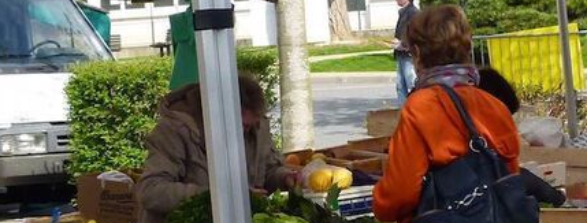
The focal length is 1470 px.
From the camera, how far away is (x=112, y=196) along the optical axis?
7.10 m

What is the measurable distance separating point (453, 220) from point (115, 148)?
30.7ft

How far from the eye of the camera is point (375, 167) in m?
7.83

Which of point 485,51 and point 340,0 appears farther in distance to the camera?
point 340,0

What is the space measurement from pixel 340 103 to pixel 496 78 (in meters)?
17.2

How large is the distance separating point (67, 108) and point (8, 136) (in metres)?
0.68

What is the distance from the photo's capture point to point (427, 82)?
4.39 metres

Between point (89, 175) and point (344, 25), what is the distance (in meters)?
33.3

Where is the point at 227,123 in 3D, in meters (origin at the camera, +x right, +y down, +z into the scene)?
(-0.19, 0.04, 4.29)

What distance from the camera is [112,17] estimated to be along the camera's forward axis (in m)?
39.8

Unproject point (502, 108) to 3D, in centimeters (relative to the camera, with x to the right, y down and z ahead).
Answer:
(63, -1, 445)

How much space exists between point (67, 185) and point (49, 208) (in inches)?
25.2

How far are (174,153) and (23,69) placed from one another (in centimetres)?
687

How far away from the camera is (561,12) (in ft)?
31.2

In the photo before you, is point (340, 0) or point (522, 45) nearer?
point (522, 45)

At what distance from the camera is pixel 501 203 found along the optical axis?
14.2 feet

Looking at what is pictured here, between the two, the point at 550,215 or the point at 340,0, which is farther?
the point at 340,0

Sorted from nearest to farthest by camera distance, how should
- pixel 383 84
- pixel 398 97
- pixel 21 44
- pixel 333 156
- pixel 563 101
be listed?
1. pixel 333 156
2. pixel 21 44
3. pixel 563 101
4. pixel 398 97
5. pixel 383 84

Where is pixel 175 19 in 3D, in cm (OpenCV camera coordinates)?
(-48, -37, 597)

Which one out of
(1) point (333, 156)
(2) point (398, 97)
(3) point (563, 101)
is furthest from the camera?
(2) point (398, 97)

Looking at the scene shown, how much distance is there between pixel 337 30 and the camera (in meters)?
40.3

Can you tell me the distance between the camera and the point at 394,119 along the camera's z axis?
29.9 feet

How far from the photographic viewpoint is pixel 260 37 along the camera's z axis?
37.3 meters
